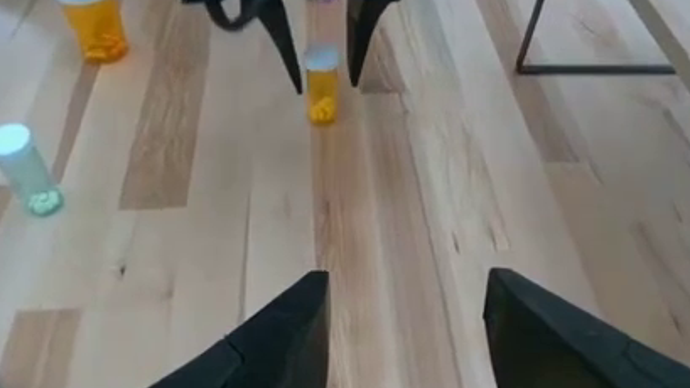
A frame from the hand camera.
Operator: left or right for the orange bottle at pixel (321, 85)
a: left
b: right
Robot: a
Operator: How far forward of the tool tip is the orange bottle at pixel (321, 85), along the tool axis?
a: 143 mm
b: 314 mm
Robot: b
